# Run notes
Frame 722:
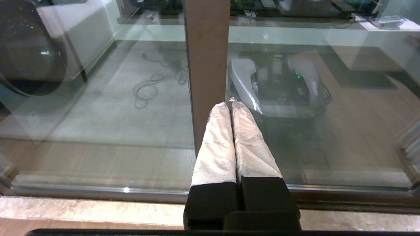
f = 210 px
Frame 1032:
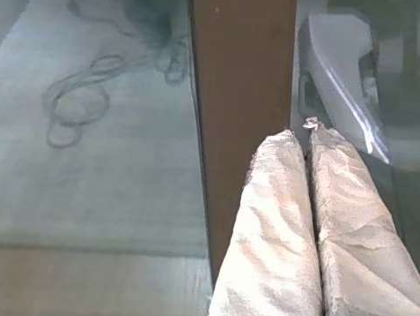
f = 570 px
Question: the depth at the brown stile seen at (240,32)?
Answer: 447 mm.

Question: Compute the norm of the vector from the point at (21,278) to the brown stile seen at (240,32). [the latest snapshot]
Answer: 535 mm.

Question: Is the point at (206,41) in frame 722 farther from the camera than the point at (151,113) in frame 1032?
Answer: No.

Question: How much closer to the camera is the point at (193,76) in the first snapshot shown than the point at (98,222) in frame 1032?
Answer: 241 mm.

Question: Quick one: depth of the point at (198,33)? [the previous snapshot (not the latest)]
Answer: 390 mm.

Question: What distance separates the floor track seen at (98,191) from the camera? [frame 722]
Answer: 954 mm.

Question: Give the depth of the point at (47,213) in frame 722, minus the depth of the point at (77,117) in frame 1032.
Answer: 350 mm.

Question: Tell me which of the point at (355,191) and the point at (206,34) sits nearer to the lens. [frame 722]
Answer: The point at (206,34).

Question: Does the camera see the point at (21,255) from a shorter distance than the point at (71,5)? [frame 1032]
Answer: No.

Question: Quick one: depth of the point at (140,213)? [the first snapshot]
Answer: 926 mm.

